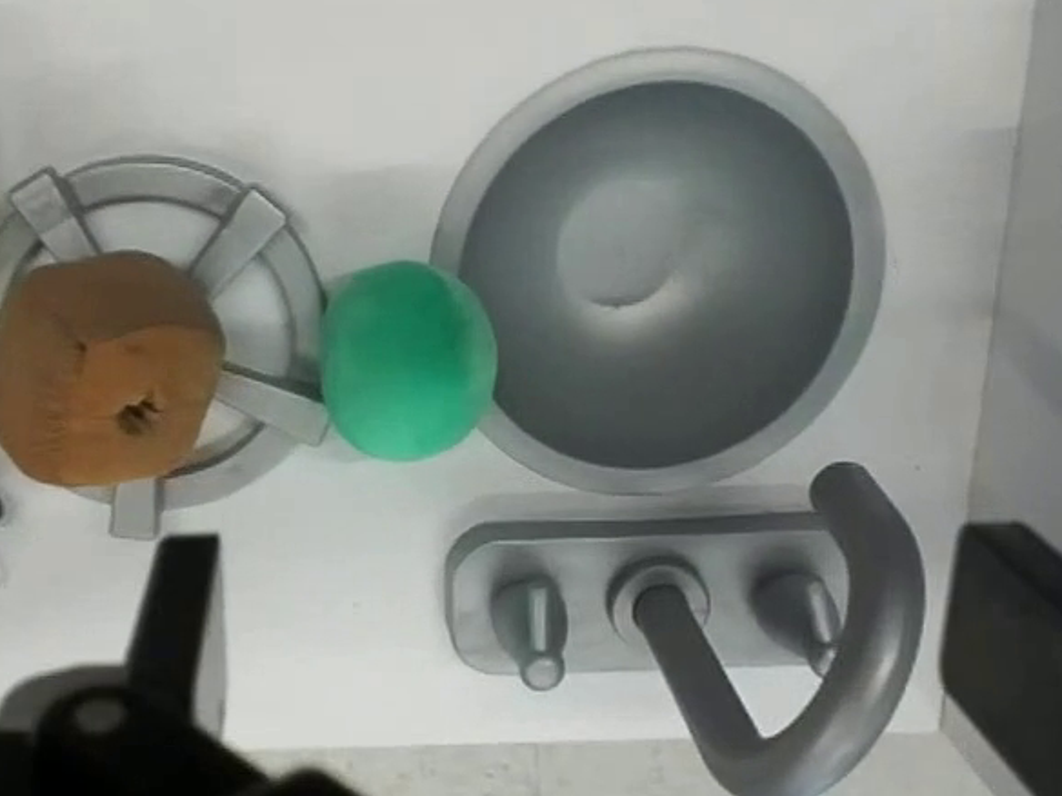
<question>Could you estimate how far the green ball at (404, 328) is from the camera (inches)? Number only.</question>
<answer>17.8</answer>
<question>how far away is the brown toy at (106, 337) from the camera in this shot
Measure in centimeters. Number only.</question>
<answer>41.6</answer>
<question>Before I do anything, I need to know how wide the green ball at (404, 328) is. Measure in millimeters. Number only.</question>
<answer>61</answer>
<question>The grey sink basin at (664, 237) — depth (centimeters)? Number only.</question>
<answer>53.8</answer>
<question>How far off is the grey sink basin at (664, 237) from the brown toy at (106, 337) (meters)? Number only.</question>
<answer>0.241</answer>
